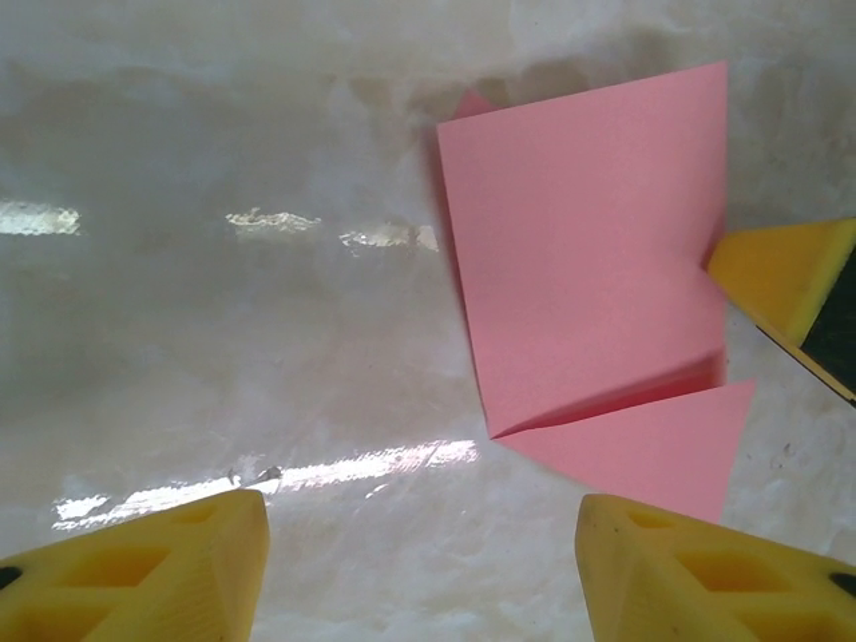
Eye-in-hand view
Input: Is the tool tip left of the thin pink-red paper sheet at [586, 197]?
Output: yes
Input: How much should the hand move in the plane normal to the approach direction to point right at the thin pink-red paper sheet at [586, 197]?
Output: right: 2.0 inches, then up: 1.4 inches
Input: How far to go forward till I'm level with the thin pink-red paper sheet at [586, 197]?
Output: 3.9 inches
